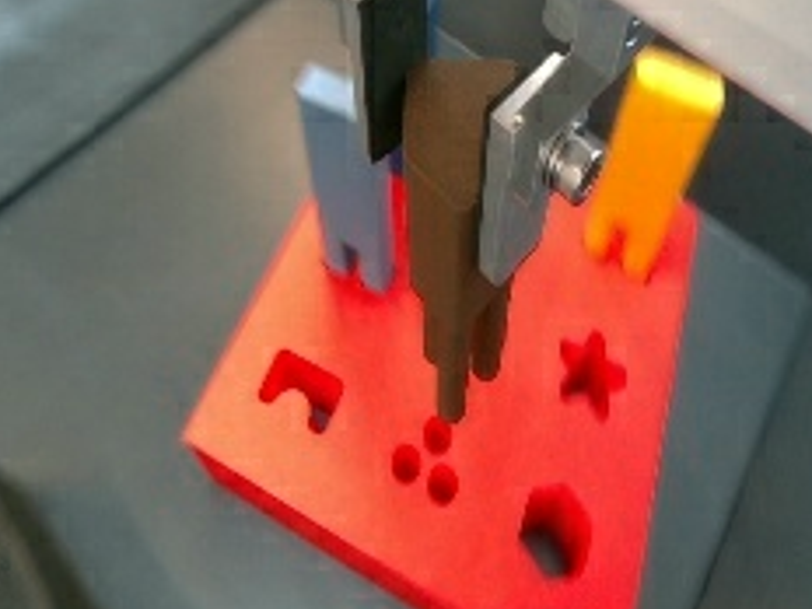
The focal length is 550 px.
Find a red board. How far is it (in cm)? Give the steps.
Position in the image: (558, 453)
Opposite edges: (207, 391), (656, 463)
Apparent size = sqrt((656 - 207)^2 + (463 - 391)^2) = 455 px
Physical size ≈ 23.8 cm
Distance = focal length * physical size / apparent size = 550 * 23.8 / 455 = 28.8 cm
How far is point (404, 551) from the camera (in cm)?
26.1
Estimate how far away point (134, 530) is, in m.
0.313
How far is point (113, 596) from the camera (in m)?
0.298
